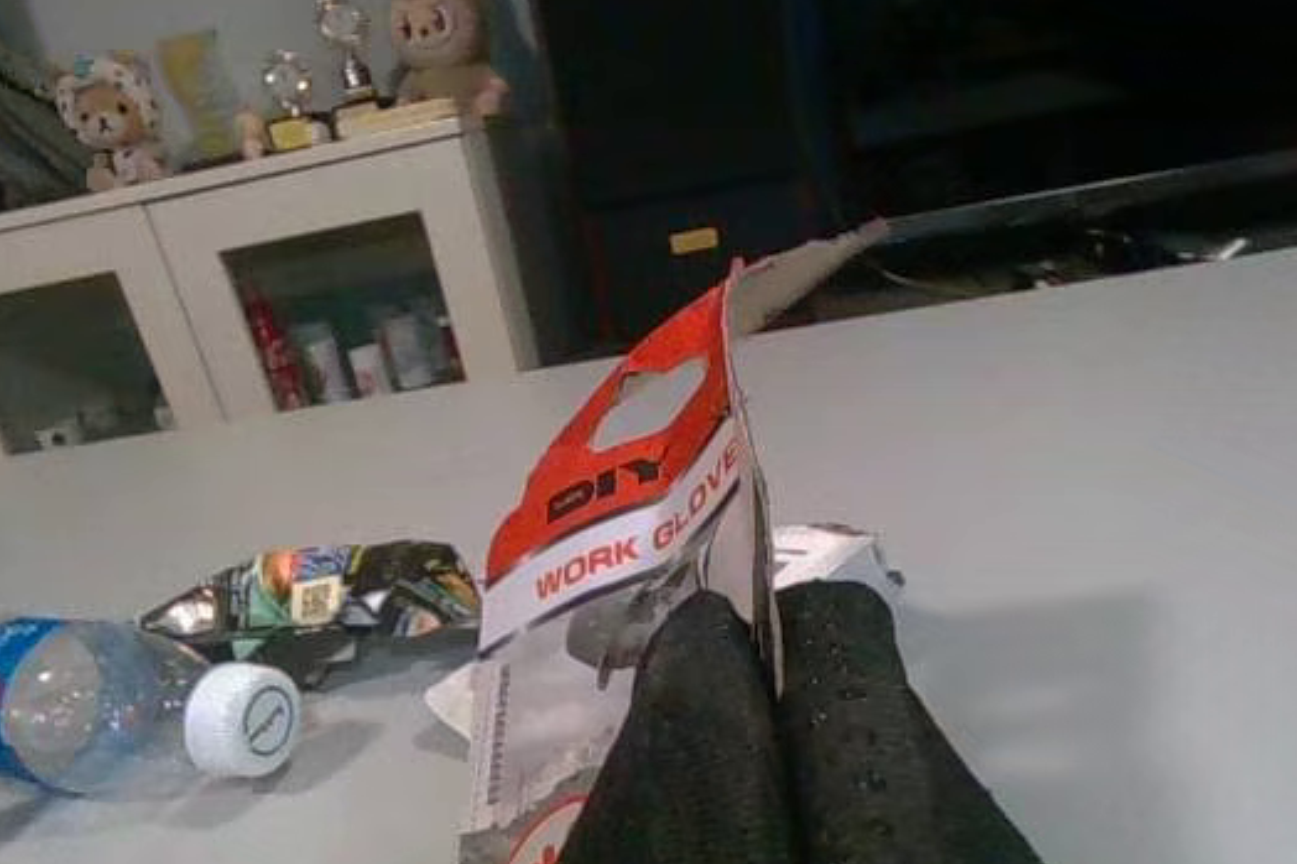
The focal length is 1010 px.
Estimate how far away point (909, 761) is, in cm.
6.8
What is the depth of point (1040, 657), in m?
0.262
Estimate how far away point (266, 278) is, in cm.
111.3
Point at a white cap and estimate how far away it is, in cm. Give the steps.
Pixel: (241, 714)
Opposite edges: (184, 720), (298, 720)
Size in pixels = 298 - 184 = 114 px
Physical size ≈ 2.9 cm
Distance = focal length * physical size / size in pixels = 1010 * 2.9 / 114 = 25.7 cm
